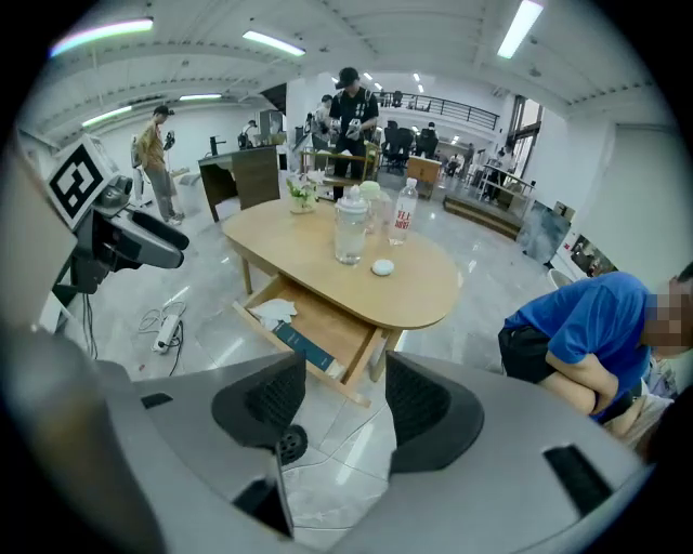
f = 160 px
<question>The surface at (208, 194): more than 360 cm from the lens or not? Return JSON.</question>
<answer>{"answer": false}</answer>
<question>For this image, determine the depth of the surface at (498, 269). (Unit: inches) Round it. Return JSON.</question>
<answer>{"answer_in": 52}</answer>
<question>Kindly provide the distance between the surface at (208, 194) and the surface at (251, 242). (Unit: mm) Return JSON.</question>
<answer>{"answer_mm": 1735}</answer>
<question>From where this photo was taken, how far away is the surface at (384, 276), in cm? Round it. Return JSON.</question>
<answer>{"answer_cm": 44}</answer>
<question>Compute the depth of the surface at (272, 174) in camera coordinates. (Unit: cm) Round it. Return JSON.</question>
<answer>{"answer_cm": 137}</answer>
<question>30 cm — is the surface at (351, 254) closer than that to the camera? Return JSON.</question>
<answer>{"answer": false}</answer>
